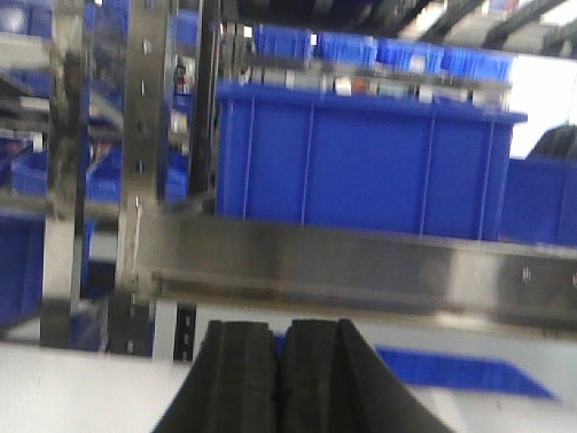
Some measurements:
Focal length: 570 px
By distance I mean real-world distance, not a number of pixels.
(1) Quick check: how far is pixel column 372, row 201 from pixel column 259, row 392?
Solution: 57 centimetres
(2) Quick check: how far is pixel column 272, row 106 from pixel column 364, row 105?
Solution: 10 centimetres
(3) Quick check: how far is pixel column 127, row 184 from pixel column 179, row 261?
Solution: 16 centimetres
